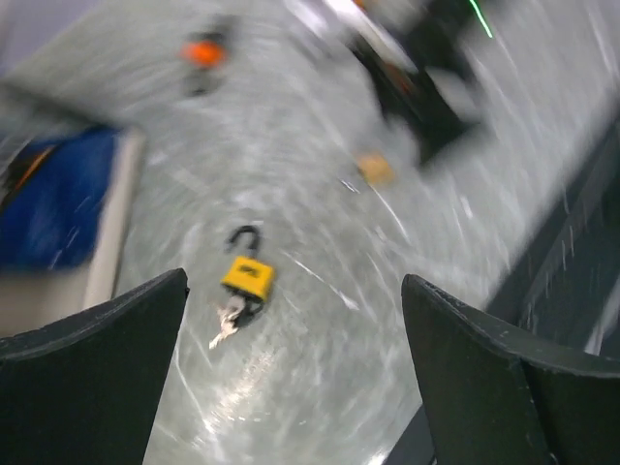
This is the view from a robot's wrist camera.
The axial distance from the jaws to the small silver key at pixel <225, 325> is 4 inches.
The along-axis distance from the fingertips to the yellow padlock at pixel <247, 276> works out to 5 inches.
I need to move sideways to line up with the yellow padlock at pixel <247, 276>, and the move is 2 inches to the left.
